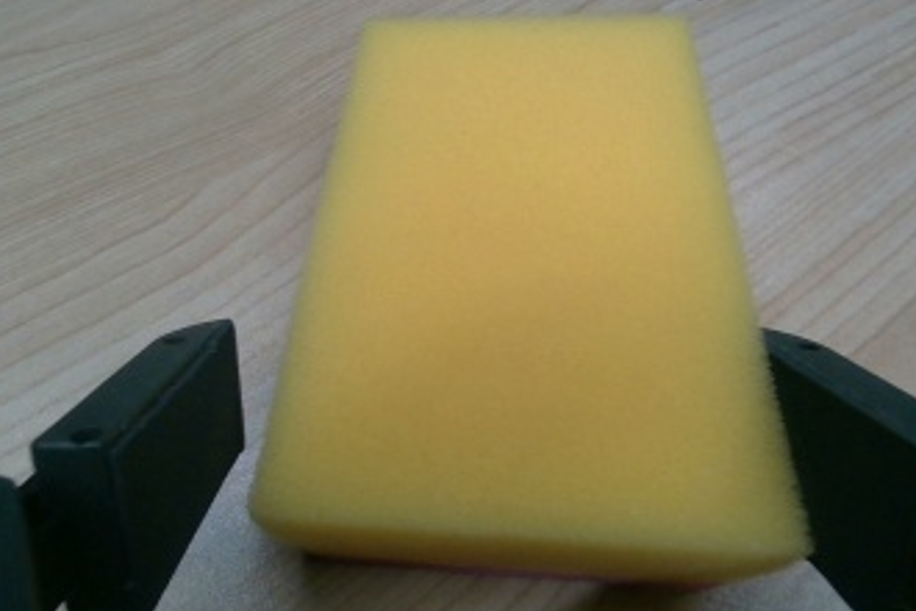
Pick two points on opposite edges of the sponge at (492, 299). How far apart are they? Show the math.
Real span ≈ 6.4 cm
Edges: (298, 299), (750, 299)
Span in pixels = 750 - 298 = 452 px
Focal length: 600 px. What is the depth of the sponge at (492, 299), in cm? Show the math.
Depth = focal length · real span / span in pixels = 600 · 6.4 / 452 = 8.5 cm
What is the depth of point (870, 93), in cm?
15.2
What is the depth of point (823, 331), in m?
0.119
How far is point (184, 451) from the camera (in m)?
0.077
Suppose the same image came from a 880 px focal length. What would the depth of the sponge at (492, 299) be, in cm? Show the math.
Depth = focal length · real span / span in pixels = 880 · 6.4 / 452 = 12.5 cm
